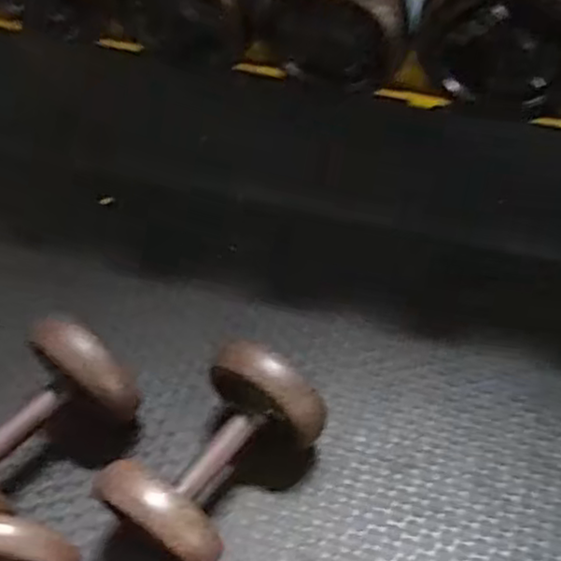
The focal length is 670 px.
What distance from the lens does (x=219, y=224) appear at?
97.2cm

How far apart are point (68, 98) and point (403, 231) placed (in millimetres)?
487

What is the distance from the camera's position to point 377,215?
36.54 inches

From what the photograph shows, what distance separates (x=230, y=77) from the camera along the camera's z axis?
0.93 m

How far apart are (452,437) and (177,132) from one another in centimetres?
54.4

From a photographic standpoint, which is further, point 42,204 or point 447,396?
point 42,204

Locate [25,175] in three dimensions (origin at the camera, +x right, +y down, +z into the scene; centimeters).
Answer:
(-35.7, -13.5, 104.6)

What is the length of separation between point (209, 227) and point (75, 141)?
0.22 m

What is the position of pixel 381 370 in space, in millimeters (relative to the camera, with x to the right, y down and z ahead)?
(131, 117, 834)

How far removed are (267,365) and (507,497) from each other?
1.011 feet

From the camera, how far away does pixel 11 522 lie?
0.62 meters

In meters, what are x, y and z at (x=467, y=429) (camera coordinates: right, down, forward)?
(0.224, 0.179, 0.756)

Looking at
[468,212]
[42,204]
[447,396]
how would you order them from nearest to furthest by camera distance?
[447,396]
[468,212]
[42,204]

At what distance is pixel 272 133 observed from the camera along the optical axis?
920mm

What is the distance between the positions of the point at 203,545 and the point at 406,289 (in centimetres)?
48.4

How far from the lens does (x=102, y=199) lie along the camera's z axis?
3.360 feet

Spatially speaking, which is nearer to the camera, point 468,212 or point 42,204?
point 468,212

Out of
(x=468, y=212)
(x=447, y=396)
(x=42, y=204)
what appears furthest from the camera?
(x=42, y=204)

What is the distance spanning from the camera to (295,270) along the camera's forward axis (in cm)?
93.7

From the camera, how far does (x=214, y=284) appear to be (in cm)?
96.1

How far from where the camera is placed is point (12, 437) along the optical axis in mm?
716

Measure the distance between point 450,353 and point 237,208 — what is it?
13.75 inches
